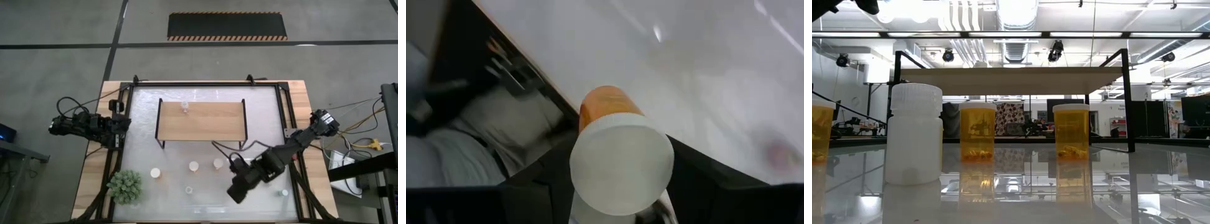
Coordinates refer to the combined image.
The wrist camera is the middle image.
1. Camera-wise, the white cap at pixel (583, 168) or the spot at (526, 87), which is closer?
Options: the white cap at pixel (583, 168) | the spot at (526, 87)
the white cap at pixel (583, 168)
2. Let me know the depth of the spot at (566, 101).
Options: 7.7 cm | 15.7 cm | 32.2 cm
32.2 cm
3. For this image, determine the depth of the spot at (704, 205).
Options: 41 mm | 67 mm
67 mm
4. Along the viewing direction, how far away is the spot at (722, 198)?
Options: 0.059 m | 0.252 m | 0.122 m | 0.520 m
0.059 m
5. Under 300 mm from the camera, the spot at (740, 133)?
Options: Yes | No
Yes
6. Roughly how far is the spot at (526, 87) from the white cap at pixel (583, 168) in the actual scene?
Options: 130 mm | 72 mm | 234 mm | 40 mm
234 mm
